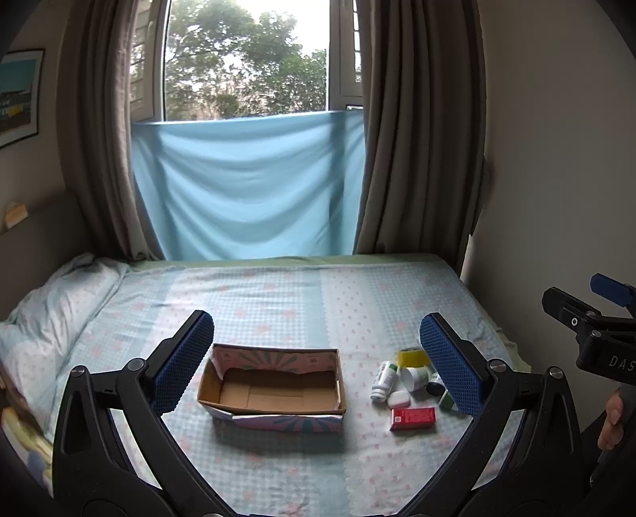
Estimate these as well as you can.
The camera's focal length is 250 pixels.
the spot at [258, 51] depth (from camera): 0.88 m
sensor-to-spot at [403, 162] distance: 0.92 m
range delta the spot at [156, 276] minus the spot at [432, 387]: 0.41 m
the spot at [375, 89] depth from viewpoint: 0.80 m
depth at the spot at [377, 282]: 0.92 m
sensor-to-spot at [328, 272] distance: 0.98 m
